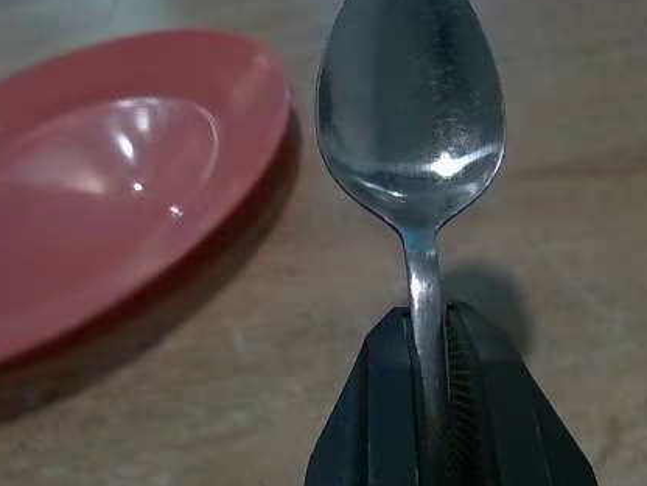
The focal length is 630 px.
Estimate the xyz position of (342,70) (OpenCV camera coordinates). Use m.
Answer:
(0.004, -0.035, 0.129)

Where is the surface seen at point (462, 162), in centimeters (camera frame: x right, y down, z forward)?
(2.7, -1.5, 11.8)

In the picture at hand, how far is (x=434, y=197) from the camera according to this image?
4.59 inches

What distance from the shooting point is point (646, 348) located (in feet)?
0.415

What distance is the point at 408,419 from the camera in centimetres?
7.5

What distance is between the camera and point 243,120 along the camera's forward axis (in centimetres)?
23.7

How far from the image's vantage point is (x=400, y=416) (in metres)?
0.076

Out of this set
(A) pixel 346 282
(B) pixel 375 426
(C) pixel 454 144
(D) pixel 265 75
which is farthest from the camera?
(D) pixel 265 75

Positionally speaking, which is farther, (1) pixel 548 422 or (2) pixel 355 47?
(2) pixel 355 47

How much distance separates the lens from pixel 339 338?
0.501ft

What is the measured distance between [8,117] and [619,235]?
10.07 inches

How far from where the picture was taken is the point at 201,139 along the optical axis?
24.4 centimetres

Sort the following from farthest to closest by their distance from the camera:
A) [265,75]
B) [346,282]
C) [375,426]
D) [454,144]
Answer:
[265,75], [346,282], [454,144], [375,426]

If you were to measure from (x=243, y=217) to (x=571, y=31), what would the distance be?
0.149m

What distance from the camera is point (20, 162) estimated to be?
0.895ft

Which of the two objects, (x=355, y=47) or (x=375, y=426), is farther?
(x=355, y=47)

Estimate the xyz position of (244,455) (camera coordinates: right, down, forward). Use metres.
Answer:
(-0.017, 0.045, 0.135)

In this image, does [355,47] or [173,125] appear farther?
[173,125]

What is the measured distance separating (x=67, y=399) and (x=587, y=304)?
129 millimetres

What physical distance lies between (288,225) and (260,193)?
0.020 meters

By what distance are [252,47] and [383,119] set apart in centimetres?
14.5

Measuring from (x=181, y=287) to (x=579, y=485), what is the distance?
0.136m

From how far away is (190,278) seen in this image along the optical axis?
18.6 cm
